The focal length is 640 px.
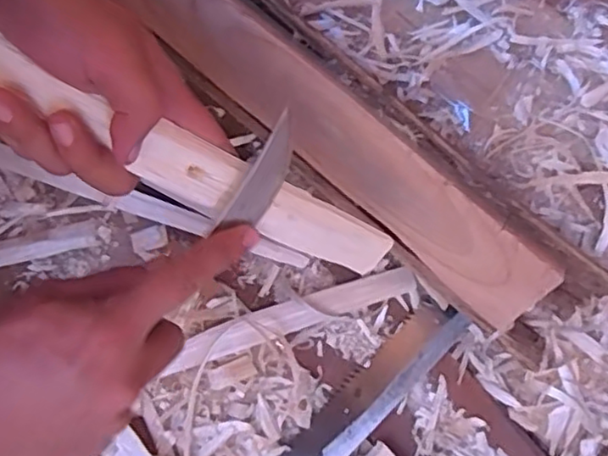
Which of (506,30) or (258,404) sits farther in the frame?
(506,30)

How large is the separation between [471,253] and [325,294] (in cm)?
10.9

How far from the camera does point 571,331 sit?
1.636 ft

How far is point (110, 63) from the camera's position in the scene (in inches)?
9.58

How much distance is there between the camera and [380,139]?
1.462 ft

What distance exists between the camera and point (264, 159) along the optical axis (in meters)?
0.31

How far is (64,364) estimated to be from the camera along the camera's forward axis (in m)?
0.26

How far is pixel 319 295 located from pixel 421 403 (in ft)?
0.35

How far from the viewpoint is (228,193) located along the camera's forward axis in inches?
12.13

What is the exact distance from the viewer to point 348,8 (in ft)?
1.72

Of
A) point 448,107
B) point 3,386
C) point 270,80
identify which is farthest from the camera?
point 448,107

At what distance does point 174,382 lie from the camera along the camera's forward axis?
47.1cm

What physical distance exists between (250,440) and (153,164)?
0.829 ft

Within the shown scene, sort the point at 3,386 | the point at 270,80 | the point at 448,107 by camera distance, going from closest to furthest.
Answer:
the point at 3,386 < the point at 270,80 < the point at 448,107

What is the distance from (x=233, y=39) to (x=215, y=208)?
19.6 centimetres

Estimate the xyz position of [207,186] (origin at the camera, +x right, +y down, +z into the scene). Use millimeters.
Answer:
(-47, -20, 304)

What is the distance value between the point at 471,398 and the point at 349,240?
206 millimetres

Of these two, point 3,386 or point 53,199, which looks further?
point 53,199

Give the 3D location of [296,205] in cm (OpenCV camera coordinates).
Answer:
(-0.4, -1.2, 32.7)

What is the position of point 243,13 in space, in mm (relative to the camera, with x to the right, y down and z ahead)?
(-43, -156, 450)

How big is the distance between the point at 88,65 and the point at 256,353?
0.942 feet

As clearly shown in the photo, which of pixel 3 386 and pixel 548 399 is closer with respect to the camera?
pixel 3 386

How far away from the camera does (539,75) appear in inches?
20.58
